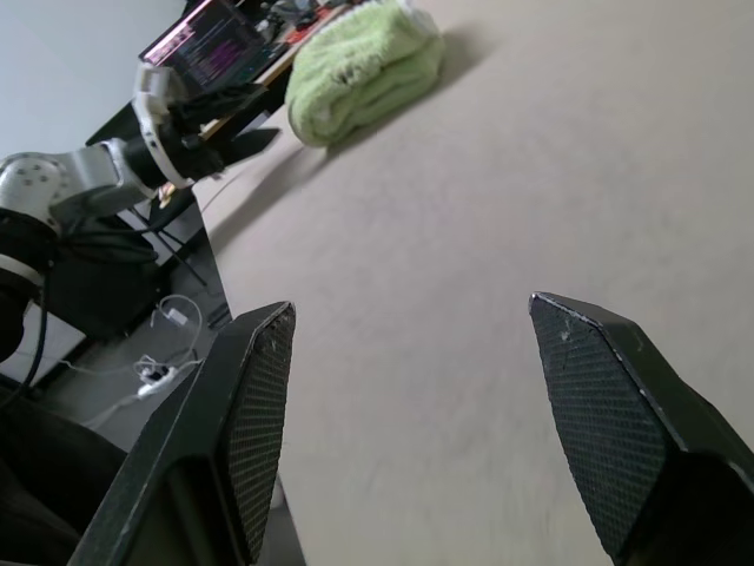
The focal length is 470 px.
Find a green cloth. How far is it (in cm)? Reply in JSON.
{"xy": [372, 61], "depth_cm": 36.1}
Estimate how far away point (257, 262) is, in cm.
35.9
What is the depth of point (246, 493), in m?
0.066
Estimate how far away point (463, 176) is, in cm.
26.5
